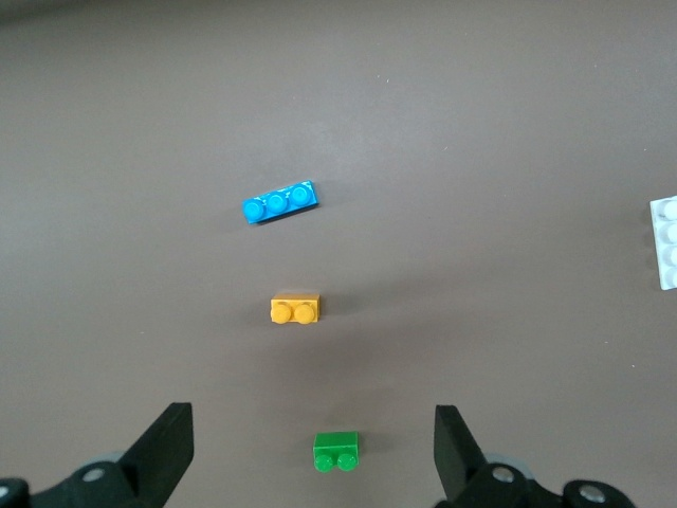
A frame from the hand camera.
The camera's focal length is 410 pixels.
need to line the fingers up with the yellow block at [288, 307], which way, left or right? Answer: Left.
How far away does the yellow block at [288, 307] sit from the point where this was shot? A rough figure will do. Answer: ~55 centimeters.
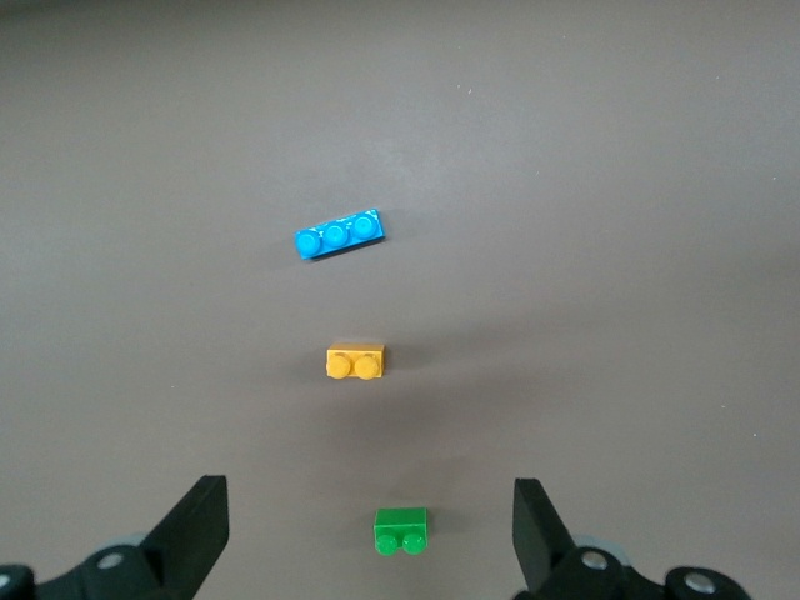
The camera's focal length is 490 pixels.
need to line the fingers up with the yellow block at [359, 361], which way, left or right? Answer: Left.
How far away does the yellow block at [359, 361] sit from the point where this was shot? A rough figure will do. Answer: ~54 centimeters.
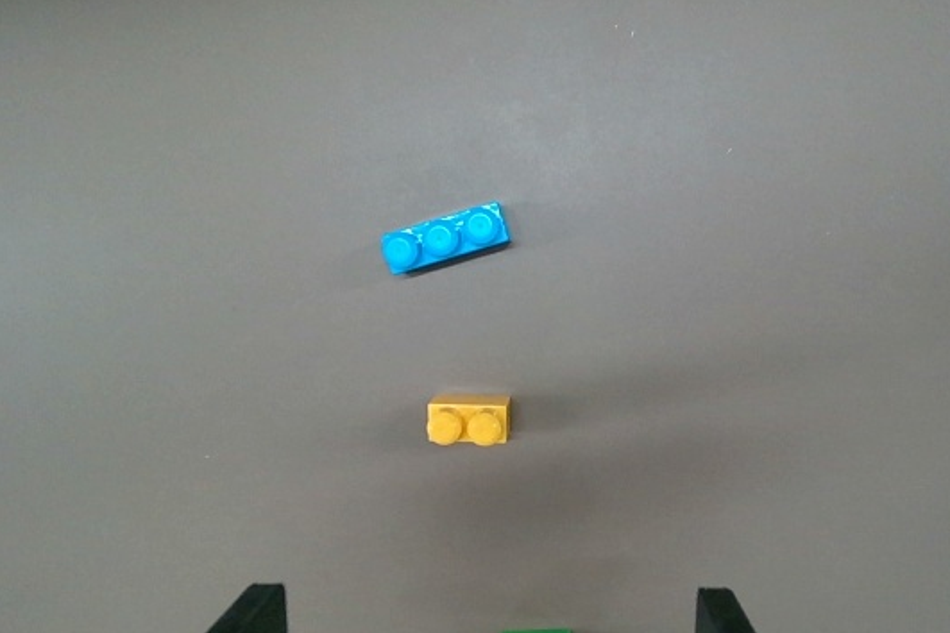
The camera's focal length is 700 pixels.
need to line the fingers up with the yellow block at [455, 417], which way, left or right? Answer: Left.
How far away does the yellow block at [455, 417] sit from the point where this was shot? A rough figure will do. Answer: ~54 centimeters.
